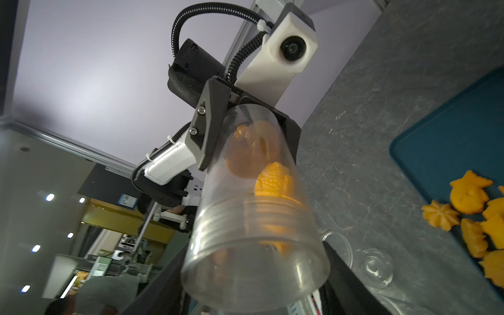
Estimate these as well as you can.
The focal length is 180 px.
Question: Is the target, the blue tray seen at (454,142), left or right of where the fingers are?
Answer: right

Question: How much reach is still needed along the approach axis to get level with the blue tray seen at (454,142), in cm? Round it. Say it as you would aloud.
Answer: twenty-two centimetres

